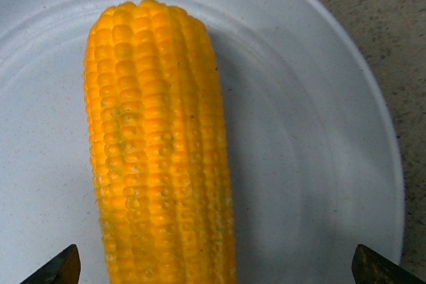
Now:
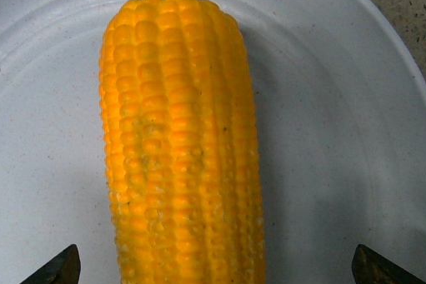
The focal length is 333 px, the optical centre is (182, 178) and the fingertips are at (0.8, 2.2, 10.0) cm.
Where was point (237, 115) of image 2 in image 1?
[203, 105]
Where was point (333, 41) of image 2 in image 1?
[294, 41]
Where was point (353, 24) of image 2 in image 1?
[310, 26]
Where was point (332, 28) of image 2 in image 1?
[292, 30]
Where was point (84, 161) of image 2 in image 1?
[74, 156]
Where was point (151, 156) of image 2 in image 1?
[127, 141]
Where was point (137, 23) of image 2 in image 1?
[114, 27]
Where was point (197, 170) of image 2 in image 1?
[167, 152]
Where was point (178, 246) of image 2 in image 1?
[153, 219]
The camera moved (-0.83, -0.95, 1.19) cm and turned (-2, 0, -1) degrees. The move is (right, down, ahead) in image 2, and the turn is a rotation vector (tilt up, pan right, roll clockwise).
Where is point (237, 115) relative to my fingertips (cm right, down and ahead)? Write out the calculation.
In image 1: (203, 105)
Lens distortion: small
With the camera's turn undone = (203, 105) rotated by (2, 0, 1) degrees = (205, 93)
Parallax in x = 205 − 237 = -32 px
Pixels from centre = 205 − 182 = 23 px
Depth = (focal length × move right − pixels from centre × move ahead) / parallax = (333 × (-0.83) − 23 × 1.19) / (-32) = (-276.39 − 27.37) / (-32) = -303.76 / (-32) = 9.5 cm
Right of the camera = (x − centre x) × depth / focal length = (237 − 182) × 9.5 / 333 = 1.6 cm
Down from the camera = (y − centre y) × depth / focal length = (115 − 178) × 9.5 / 333 = -1.8 cm
Offset = (right, down, depth) − fingertips = (1.6, -1.8, 9.5) − (0.8, 2.2, 10.0) = (0.8, -4.0, -0.5) cm
Between the fingers? no
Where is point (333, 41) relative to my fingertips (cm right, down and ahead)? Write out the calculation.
In image 1: (294, 41)
Lens distortion: small
With the camera's turn undone = (294, 41) rotated by (2, 0, 1) degrees = (298, 29)
Parallax in x = 298 − 333 = -35 px
Pixels from centre = 298 − 182 = 116 px
Depth = (focal length × move right − pixels from centre × move ahead) / parallax = (333 × (-0.83) − 116 × 1.19) / (-35) = (-276.39 − 138.04) / (-35) = -414.43 / (-35) = 11.8 cm
Right of the camera = (x − centre x) × depth / focal length = (333 − 182) × 11.8 / 333 = 5.4 cm
Down from the camera = (y − centre y) × depth / focal length = (41 − 178) × 11.8 / 333 = -4.9 cm
Offset = (right, down, depth) − fingertips = (5.4, -4.9, 11.8) − (0.8, 2.2, 10.0) = (4.6, -7.1, 1.8) cm
Between the fingers? no
